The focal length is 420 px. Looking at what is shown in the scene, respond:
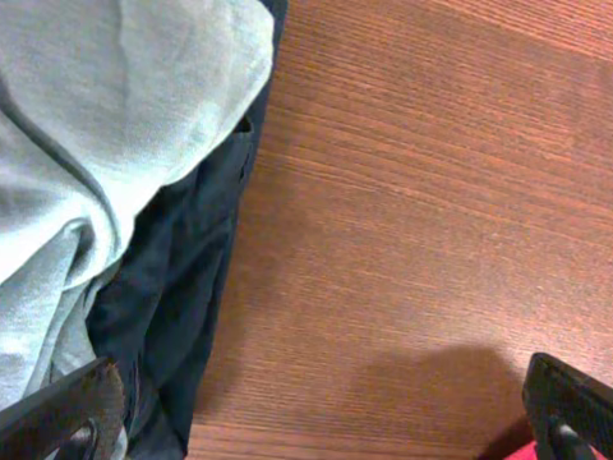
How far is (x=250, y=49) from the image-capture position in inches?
6.16

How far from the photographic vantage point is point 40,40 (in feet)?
0.379

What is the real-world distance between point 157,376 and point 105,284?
0.056m

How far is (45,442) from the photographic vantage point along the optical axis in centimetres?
7.2

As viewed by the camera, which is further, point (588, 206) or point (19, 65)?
point (588, 206)

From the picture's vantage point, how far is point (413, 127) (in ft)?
0.730

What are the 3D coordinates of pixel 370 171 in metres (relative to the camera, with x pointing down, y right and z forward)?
(-0.031, 0.035, 0.223)

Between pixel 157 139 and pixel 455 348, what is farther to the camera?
pixel 455 348

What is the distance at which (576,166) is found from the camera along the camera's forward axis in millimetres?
234

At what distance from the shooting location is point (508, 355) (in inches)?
9.53

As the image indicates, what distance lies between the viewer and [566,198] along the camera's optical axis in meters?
0.236

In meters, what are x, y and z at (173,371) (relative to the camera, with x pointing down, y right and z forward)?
(0.065, -0.061, 0.193)

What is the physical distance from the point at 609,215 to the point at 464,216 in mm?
94

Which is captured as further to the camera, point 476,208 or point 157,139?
point 476,208

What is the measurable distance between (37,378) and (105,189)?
0.065 metres

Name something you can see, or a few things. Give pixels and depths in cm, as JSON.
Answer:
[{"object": "navy garment", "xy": [173, 294], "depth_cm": 18.4}, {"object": "pale grey-green garment", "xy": [45, 166], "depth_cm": 12.3}]

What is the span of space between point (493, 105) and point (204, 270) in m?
0.177

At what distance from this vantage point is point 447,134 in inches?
8.85
